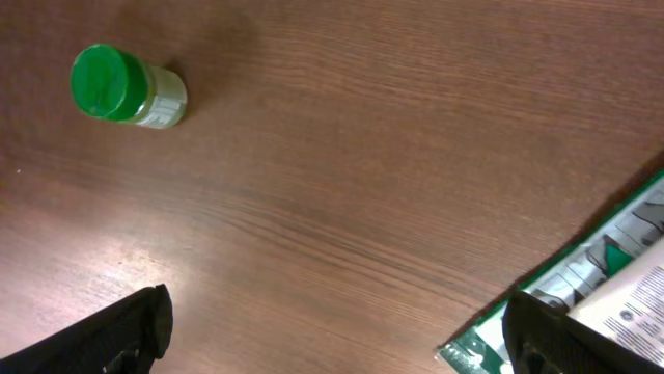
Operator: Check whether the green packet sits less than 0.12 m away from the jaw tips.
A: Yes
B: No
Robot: B
